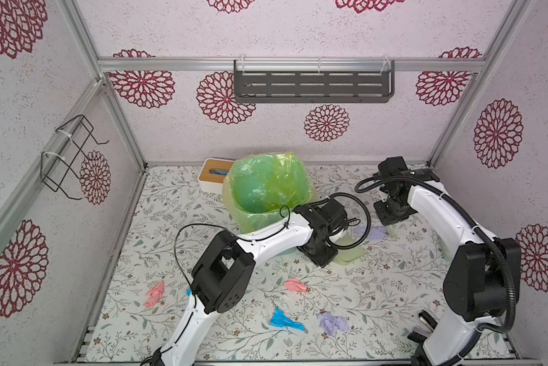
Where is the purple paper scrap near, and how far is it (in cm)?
(330, 322), 83.7 cm
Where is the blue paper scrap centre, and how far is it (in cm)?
(278, 318), 85.9 cm
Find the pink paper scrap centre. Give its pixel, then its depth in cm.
(292, 284), 90.6 cm
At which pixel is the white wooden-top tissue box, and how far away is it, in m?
(212, 173), 1.133 m
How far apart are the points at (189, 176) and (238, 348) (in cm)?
65.6
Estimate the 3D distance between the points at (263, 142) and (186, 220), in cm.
41.7
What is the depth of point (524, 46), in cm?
83.0
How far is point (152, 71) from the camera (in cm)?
97.1
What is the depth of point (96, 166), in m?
0.97
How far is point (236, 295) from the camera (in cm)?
56.6
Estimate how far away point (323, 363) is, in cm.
78.7
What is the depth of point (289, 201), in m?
0.99
